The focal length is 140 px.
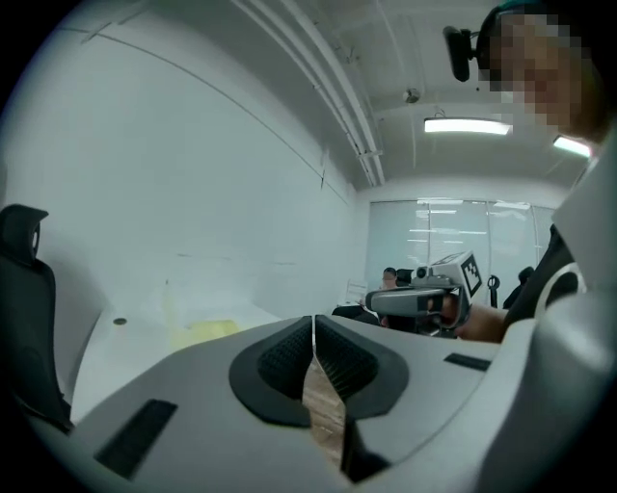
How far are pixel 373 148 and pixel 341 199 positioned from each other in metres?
0.89

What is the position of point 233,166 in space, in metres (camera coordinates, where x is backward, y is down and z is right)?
(-0.829, -0.519, -0.503)

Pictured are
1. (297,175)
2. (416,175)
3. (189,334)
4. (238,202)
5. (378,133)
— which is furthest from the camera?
(416,175)

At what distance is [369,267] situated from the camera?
8.377 ft

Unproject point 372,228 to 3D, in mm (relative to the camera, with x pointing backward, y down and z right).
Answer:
(-2621, -299, 1179)

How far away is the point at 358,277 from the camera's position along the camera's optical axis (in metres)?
2.61

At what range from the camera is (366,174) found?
2.34 m

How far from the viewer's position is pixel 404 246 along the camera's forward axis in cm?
225.9

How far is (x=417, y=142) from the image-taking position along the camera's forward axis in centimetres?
216.5

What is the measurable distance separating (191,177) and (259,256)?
0.69 meters

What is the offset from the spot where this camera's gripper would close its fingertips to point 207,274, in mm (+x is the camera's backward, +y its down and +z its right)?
(-634, 126, -608)

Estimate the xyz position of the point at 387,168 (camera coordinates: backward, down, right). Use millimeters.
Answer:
(-2557, -1532, 1554)

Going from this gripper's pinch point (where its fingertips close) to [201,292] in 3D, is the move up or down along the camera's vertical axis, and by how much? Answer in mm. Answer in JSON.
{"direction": "down", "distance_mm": 225}

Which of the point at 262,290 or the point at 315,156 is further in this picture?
the point at 315,156

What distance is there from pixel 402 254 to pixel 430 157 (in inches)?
78.15

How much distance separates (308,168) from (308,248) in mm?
893

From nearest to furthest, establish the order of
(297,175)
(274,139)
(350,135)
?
(274,139), (297,175), (350,135)

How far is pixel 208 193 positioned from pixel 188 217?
184mm

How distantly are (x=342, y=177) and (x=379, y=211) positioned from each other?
96.7 centimetres

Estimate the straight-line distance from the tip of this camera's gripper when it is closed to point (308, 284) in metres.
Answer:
1.53

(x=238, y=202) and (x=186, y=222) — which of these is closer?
(x=186, y=222)

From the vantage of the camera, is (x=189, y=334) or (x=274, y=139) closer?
(x=189, y=334)

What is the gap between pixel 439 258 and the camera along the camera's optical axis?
6.240 ft

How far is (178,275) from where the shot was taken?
608 mm

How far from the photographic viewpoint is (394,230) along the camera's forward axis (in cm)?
238.7

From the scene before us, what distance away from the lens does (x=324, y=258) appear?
6.109ft

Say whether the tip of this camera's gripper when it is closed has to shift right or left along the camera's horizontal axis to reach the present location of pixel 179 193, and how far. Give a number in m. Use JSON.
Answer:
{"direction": "left", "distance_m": 0.691}
